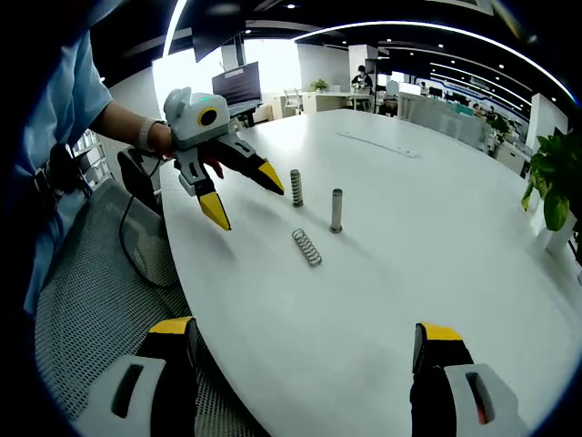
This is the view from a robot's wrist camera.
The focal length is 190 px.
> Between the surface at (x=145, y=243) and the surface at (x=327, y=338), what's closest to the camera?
the surface at (x=327, y=338)
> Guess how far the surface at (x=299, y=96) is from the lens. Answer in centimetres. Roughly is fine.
about 345 centimetres
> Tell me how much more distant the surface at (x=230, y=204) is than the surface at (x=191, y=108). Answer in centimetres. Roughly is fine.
about 16 centimetres
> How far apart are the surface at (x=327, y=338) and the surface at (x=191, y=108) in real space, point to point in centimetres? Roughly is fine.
about 28 centimetres
